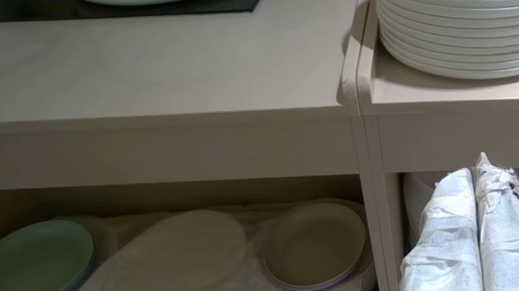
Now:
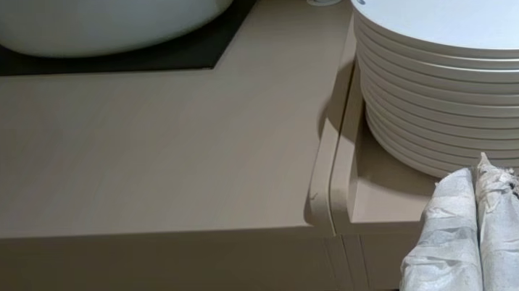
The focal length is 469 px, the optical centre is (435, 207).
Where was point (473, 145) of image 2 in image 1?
[461, 43]
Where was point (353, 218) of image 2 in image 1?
[373, 100]
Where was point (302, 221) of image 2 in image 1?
[334, 102]
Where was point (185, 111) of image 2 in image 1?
[235, 40]
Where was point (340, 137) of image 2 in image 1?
[362, 45]
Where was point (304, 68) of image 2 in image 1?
[327, 10]
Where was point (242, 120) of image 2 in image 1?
[281, 45]
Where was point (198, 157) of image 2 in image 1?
[250, 68]
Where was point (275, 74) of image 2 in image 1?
[303, 14]
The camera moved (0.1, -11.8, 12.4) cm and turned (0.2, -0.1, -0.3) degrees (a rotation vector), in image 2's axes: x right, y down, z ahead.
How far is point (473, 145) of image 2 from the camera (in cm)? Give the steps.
Same point in image 1: (461, 43)
Lens distortion: small
Corrected for the turn = (461, 43) rotated by (-0.2, 0.1, 0.3) degrees = (463, 45)
Parallax in y = 45 − 145 = -100 px
Pixels from centre = 45 − 207 = -162 px
Depth = (focal length × move down − pixels from centre × move ahead) / parallax = (469 × (-11.8) − (-162) × 12.4) / (-100) = (-5534.2 − (-2008.8)) / (-100) = -3525.4 / (-100) = 35.3 cm
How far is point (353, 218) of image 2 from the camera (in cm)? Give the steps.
Same point in image 1: (373, 100)
Lens distortion: small
Corrected for the turn = (373, 100) rotated by (-0.2, 0.1, 0.3) degrees = (374, 101)
Parallax in y = 101 − 218 = -117 px
Pixels from centre = 101 − 207 = -106 px
Depth = (focal length × move down − pixels from centre × move ahead) / parallax = (469 × (-11.8) − (-106) × 12.4) / (-117) = (-5534.2 − (-1314.4)) / (-117) = -4219.8 / (-117) = 36.1 cm
